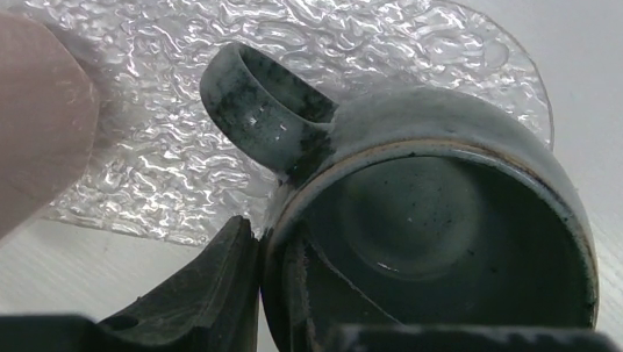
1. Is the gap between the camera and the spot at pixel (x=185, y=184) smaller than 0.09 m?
No
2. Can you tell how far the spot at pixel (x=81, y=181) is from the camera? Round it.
0.21 m
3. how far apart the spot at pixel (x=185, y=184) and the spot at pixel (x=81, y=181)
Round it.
0.04 m
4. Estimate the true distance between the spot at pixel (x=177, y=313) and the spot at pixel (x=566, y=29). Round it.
0.19 m
